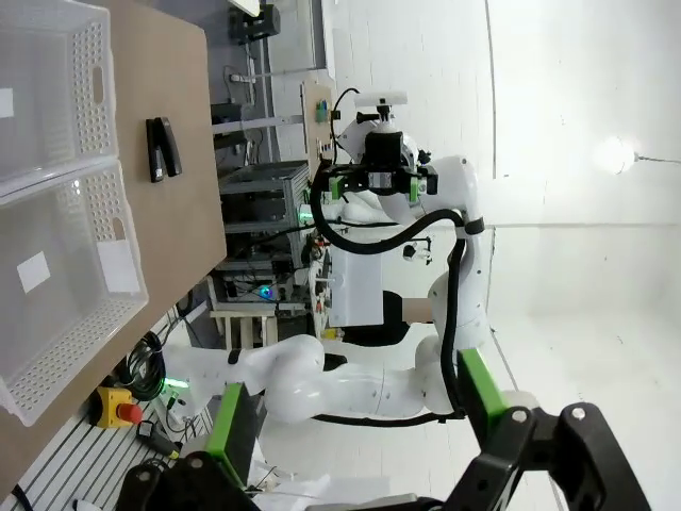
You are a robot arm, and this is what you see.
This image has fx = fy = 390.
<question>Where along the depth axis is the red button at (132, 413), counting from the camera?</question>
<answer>59.9 cm</answer>
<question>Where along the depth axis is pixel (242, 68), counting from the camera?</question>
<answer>333.5 cm</answer>
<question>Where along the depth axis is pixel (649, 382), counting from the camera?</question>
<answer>301.7 cm</answer>
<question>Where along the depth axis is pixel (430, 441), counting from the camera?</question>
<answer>308.2 cm</answer>
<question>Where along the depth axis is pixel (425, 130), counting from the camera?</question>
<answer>369.8 cm</answer>
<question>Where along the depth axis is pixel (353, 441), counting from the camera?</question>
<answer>319.2 cm</answer>
